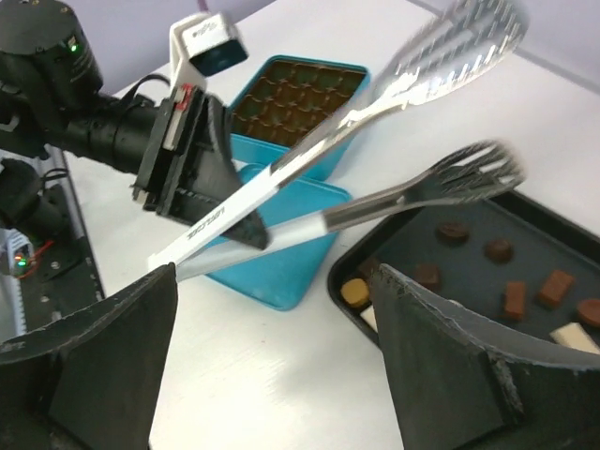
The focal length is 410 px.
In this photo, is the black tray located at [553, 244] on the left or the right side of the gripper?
Right
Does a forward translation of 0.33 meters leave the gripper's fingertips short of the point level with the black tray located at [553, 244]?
No
